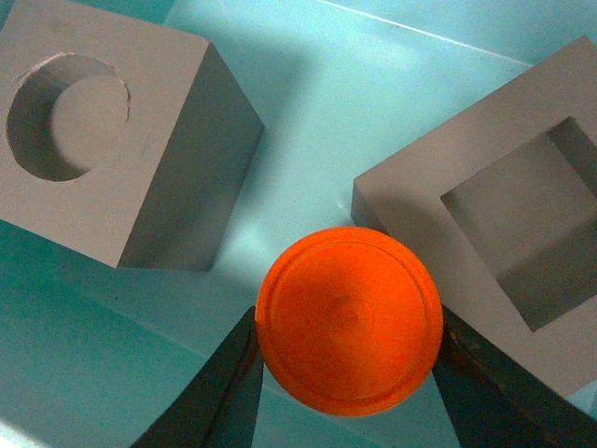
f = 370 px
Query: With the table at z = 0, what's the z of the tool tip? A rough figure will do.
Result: I'd estimate 0.10 m.
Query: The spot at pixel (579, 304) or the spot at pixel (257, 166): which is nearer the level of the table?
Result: It's the spot at pixel (257, 166).
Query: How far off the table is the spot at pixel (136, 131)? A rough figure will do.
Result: It's 0.08 m up.
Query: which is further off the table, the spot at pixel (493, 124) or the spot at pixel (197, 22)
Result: The spot at pixel (493, 124) is higher.
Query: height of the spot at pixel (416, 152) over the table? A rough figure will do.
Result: Its height is 0.08 m.
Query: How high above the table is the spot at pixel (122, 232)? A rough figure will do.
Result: Its height is 0.08 m.
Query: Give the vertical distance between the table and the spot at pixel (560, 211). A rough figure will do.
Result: It's 0.07 m up.
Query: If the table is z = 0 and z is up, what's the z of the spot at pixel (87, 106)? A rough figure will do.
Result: Its height is 0.08 m.
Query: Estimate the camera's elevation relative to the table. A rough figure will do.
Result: The camera is at 0.21 m.
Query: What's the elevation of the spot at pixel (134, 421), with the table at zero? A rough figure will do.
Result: Its height is 0.07 m.
